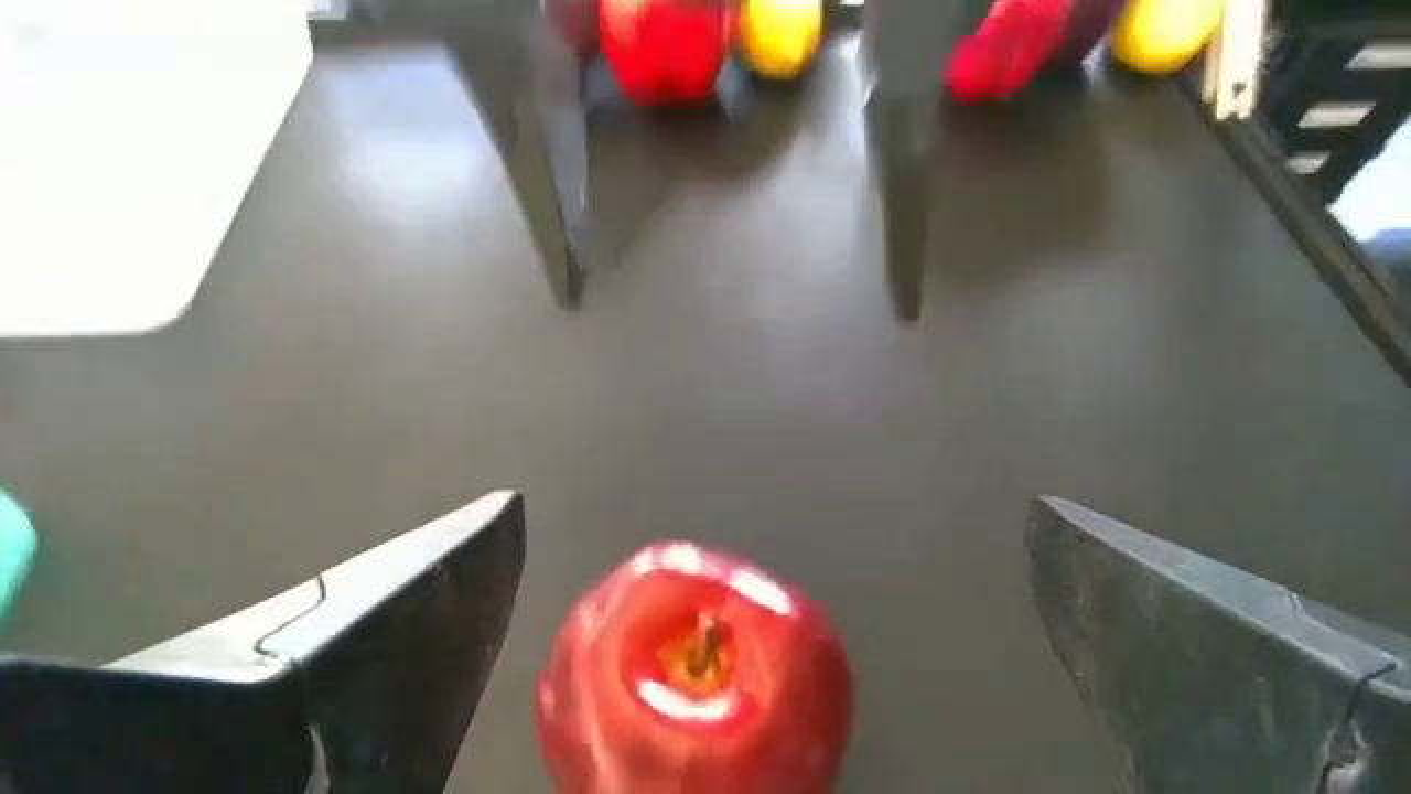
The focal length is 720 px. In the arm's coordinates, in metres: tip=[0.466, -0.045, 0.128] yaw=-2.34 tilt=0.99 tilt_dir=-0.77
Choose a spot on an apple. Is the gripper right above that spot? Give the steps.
Apple: pixel (695, 664)
Where the gripper would land: (761, 640)
Gap right in the image ~ -0.014 m
Gap up in the image ~ -0.005 m
Image right, in the arm's axes = (cos(yaw), sin(yaw)) = (cos(-2.34), sin(-2.34)) = (-0.696, -0.718)
Image up, in the arm's axes = (-sin(yaw), cos(yaw)) = (0.718, -0.696)
Move = gap right * image right + gap up * image up = -0.014 * (-0.696, -0.718) + (-0.005) * (0.718, -0.696) = (0.006, 0.014) m
Goal = tip + move = (0.466, -0.045) + (0.006, 0.014) = (0.472, -0.031) m
Distance to move = sqrt(0.006**2 + 0.014**2) = 0.015 m
Lined up (within 0.02 m)? 0.015 < 0.02, so yes
